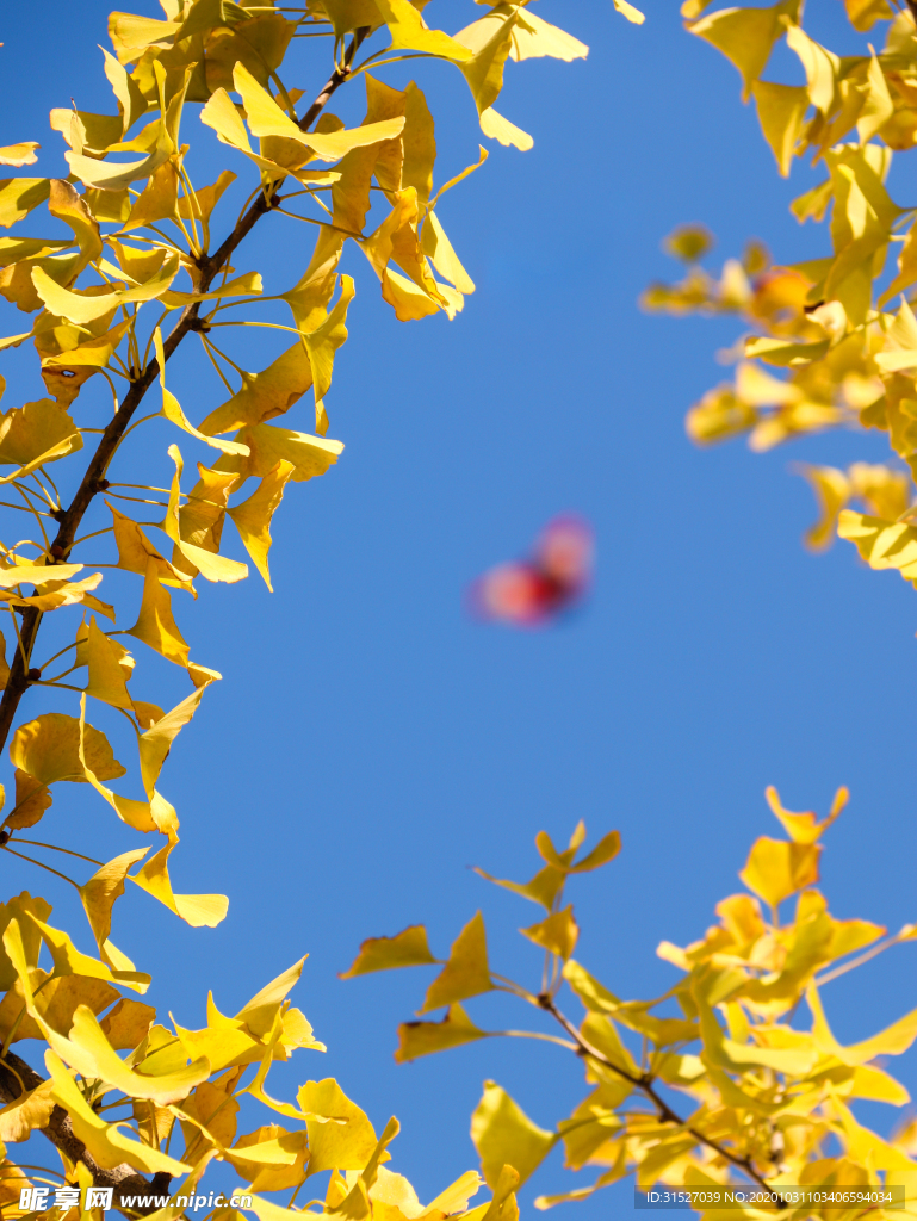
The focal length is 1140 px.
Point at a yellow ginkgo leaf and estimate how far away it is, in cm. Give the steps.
Pixel: (105, 1132)
Edge pixels: (45, 1064), (183, 1173)
Span in pixels = sqrt((183 - 45)**2 + (1173 - 1064)**2) = 176 px
Real span ~ 7.7 cm
Distance = focal length * real span / span in pixels = 1140 * 7.7 / 176 = 49.9 cm
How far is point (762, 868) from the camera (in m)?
0.54
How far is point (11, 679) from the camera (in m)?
0.64
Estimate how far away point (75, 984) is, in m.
0.61
